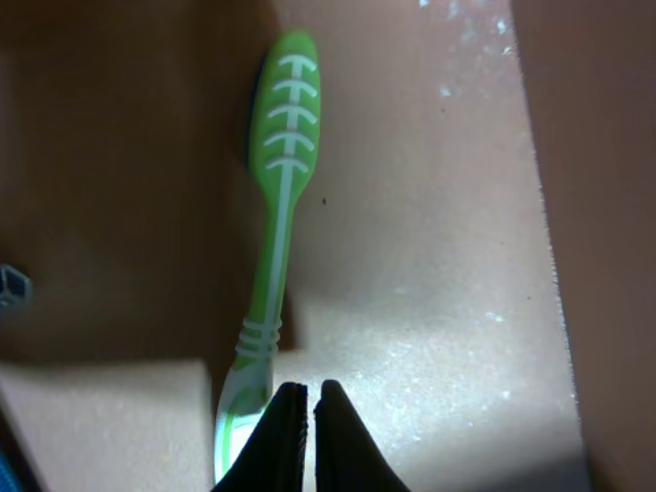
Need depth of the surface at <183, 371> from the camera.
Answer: 10.7cm
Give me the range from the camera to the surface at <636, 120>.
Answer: 8.3cm
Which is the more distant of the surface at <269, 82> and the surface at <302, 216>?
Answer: The surface at <302, 216>
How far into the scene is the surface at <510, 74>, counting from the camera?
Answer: 10.6cm
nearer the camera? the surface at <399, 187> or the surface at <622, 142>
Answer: The surface at <622, 142>
